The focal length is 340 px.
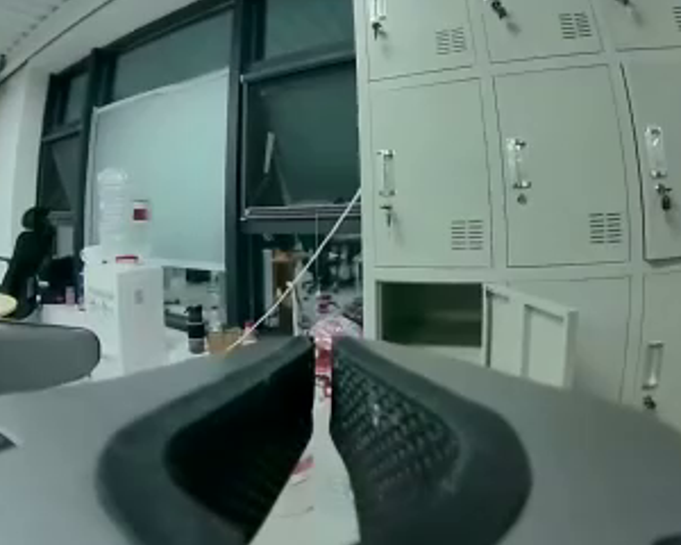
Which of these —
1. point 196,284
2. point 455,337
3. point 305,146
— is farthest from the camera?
point 196,284

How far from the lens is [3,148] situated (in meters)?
2.46

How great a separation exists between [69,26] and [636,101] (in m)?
3.42

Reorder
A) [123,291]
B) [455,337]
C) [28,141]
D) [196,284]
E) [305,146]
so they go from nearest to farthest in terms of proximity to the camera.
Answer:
1. [455,337]
2. [123,291]
3. [305,146]
4. [196,284]
5. [28,141]

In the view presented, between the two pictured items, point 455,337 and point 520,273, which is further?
point 455,337

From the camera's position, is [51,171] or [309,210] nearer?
[309,210]

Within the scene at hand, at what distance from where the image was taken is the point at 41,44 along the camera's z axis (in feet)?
6.41

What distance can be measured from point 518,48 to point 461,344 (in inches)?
29.81

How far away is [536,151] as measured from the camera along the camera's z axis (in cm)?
63.7

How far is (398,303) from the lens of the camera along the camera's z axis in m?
1.21

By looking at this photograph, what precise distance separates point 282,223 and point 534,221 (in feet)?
4.02

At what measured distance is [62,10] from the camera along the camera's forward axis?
5.783 ft

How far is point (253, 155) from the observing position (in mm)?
1757

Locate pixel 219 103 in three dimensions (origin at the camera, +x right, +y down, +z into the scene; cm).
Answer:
(-72.7, -96.8, 177.4)

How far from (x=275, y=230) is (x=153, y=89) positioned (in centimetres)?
154.7

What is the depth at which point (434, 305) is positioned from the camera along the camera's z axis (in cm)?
117.1

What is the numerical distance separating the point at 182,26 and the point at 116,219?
61.83 inches

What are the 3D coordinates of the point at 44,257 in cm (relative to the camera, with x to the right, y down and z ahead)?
(-222.2, 3.6, 214.5)

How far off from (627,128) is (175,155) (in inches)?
87.23

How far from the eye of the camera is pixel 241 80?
63.34 inches

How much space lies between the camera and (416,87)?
698mm

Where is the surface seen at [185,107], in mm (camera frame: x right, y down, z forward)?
(-1005, -1002, 1877)

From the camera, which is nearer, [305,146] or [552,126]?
[552,126]
